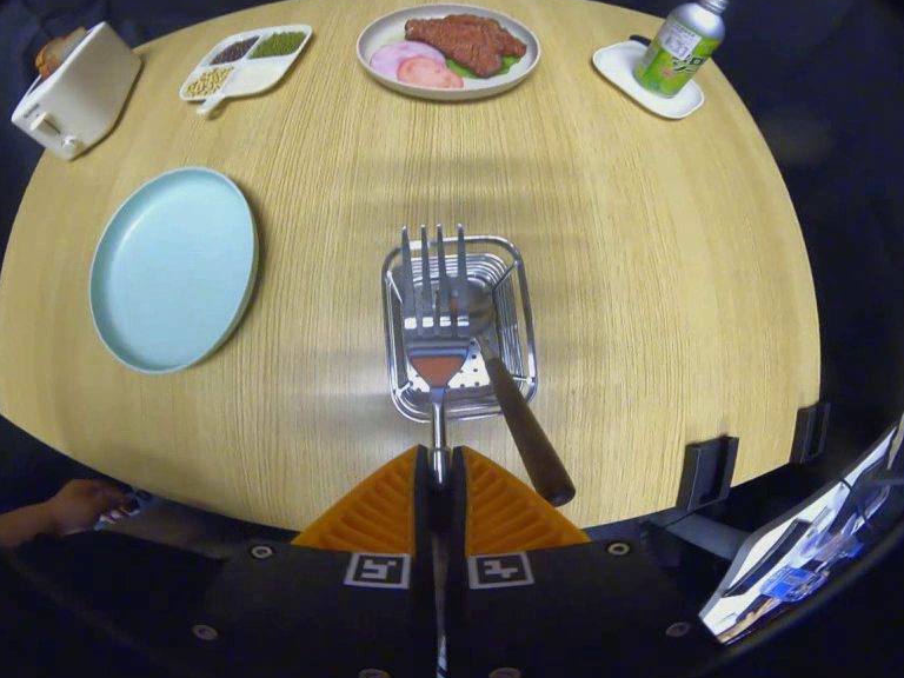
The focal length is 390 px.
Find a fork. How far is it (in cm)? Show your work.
Location: (439, 346)
Opposite edges: (408, 357), (470, 353)
Span in the image = sqrt((470 - 408)^2 + (357 - 353)^2) = 62 px
Physical span: about 2.4 cm
Depth = focal length * physical span / span in the image = 390 * 2.4 / 62 = 15.1 cm
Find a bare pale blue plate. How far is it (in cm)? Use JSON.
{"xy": [178, 246], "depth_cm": 29.9}
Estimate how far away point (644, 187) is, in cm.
31.9
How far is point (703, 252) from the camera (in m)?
0.31
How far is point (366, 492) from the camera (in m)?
0.10
